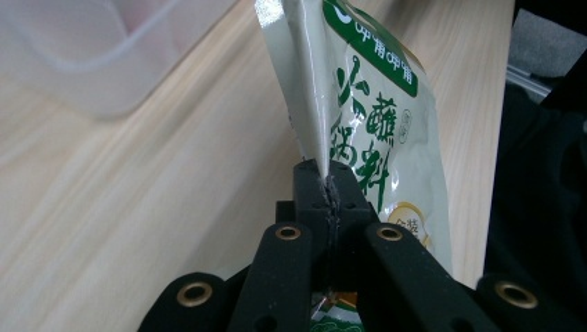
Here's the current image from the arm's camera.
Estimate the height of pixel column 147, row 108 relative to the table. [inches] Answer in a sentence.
Measured up from the table, pixel column 147, row 108 is at 0.0 in.
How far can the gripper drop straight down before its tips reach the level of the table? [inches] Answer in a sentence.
To bring its tips level with the table, the hand must descend 2.3 in.
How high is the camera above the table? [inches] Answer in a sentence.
The lens's height over the table is 6.4 in.
